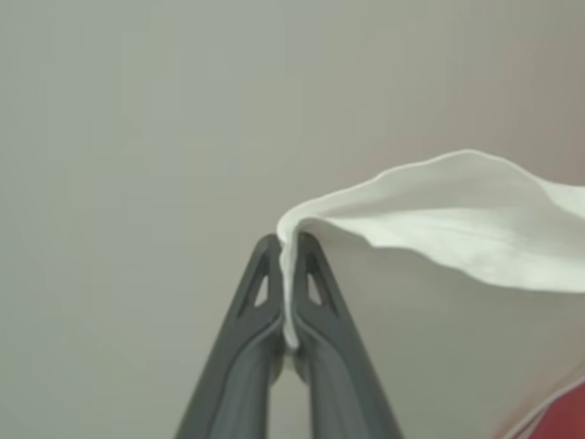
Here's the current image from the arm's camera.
### What is the depth value of the pale wall located at (49, 87)? Answer in cm.
29.6

### Estimate the true distance between the surface at (33, 83) and the pale wall located at (49, 87). Answer in cm.
1.1

### How far does the surface at (345, 84) lie from the point of view of this shot? Answer in cm.
33.5

### Along the viewing direction, how far away is the surface at (381, 20)? Answer in cm.
32.6

### How far does the surface at (60, 138) lie from the point of view of this shot? Answer in cm.
30.5

### Tell me: the surface at (126, 380) or the surface at (33, 83), which is nearer the camera?
surface at (33, 83)

